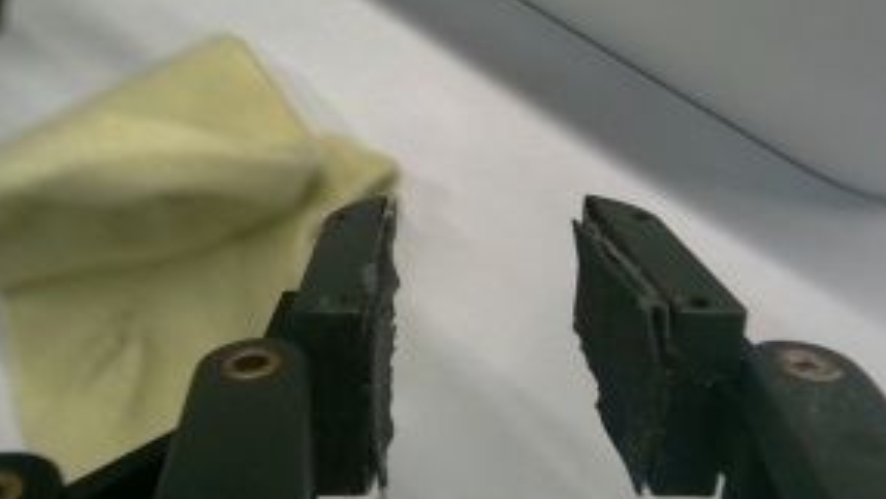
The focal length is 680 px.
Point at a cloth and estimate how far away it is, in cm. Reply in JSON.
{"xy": [131, 221], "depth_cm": 14.9}
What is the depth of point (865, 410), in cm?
6.2
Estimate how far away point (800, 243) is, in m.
0.159
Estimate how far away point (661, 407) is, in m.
0.074
